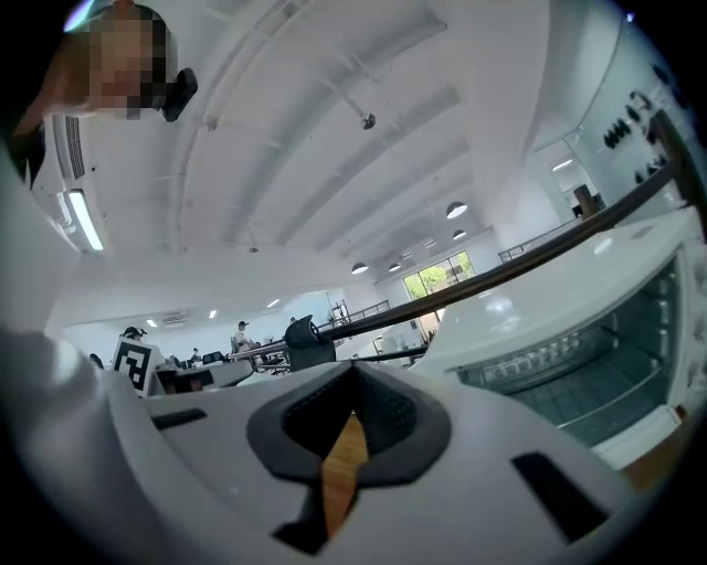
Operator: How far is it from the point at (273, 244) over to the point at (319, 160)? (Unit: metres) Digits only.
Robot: 2.753
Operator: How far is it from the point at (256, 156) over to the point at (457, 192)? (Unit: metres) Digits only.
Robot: 5.445
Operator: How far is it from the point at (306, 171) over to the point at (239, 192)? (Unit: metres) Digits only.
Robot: 1.318
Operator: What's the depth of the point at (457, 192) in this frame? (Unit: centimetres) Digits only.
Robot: 443.8
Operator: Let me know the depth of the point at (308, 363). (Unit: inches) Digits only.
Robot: 34.6
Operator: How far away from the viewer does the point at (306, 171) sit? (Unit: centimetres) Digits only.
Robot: 282.1
